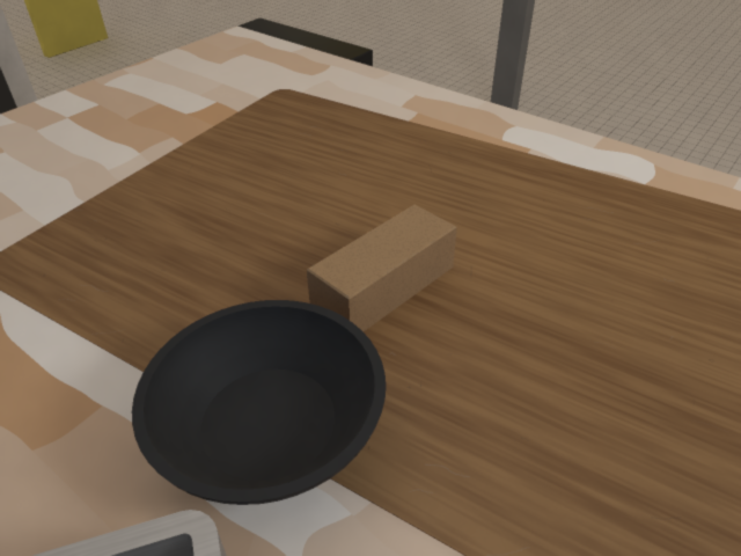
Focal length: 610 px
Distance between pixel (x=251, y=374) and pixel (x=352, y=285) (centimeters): 5.8
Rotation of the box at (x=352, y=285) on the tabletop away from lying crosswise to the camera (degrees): 45
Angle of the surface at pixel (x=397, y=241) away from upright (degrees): 90
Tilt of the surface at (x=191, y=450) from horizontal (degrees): 44
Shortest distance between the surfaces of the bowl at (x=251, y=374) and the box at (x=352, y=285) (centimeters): 1.2
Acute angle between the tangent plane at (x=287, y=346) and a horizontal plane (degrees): 47
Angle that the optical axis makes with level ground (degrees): 41
